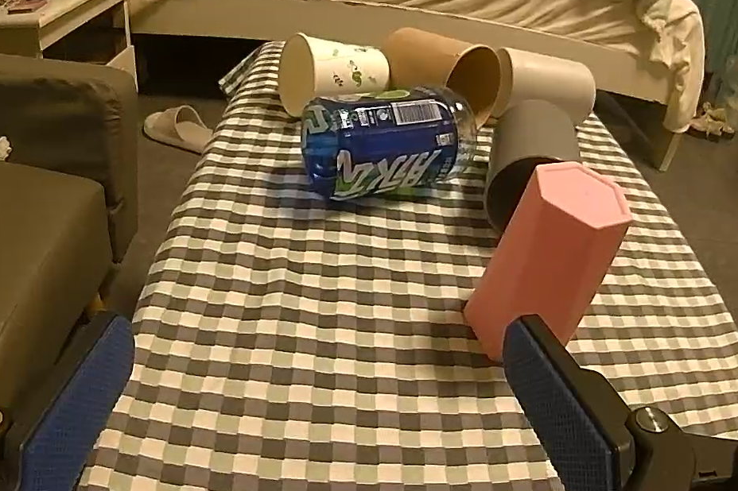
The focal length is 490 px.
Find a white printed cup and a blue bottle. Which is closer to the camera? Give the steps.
White printed cup: pixel (316, 67), depth ≈ 37.9 cm
Blue bottle: pixel (390, 139), depth ≈ 30.2 cm
Compare the depths: 30.2 < 37.9
Closer to the camera: blue bottle
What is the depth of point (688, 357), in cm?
22.8
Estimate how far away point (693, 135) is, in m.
1.752
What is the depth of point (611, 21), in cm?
119.8
